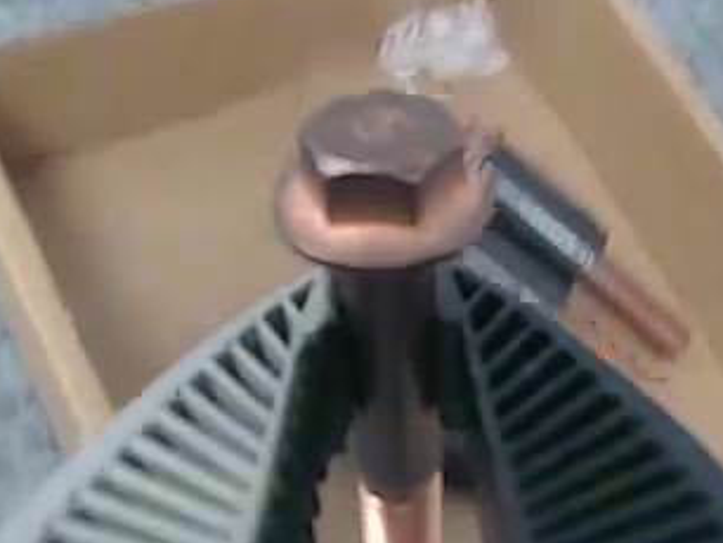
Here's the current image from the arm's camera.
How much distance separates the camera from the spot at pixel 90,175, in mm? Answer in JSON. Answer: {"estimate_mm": 291}
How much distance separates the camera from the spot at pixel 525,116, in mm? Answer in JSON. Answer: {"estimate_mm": 332}
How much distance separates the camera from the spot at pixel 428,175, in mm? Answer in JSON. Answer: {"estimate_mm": 101}
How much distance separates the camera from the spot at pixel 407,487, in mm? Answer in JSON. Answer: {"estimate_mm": 141}
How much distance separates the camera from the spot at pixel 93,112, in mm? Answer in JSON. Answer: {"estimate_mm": 283}
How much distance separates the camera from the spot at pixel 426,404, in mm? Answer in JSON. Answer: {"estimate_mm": 127}
